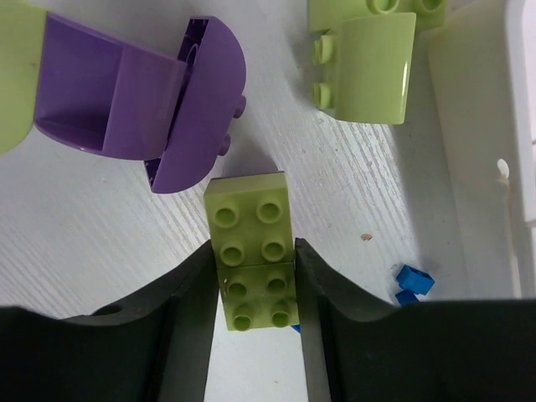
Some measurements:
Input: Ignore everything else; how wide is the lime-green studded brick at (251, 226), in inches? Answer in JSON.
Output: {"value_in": 1.2}
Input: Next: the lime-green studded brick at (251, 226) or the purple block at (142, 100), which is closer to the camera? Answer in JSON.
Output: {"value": "purple block"}
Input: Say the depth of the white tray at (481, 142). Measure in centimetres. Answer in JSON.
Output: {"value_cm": 11.5}
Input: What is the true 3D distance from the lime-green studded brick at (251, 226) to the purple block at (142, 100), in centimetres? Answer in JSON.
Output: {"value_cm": 5.7}
